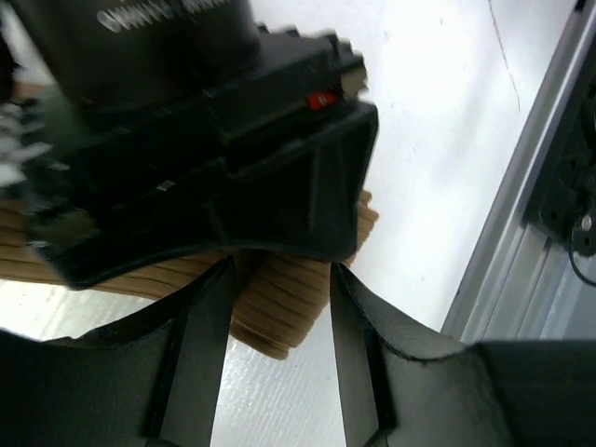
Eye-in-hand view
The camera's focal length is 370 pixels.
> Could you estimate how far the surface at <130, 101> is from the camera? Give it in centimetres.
Approximately 8 centimetres
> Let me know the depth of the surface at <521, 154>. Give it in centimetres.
Approximately 25 centimetres
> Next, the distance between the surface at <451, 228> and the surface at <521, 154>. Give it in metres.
Approximately 0.08 metres
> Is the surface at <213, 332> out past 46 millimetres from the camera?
Yes
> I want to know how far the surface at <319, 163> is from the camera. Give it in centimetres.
Approximately 12 centimetres
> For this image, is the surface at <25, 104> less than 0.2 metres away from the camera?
Yes
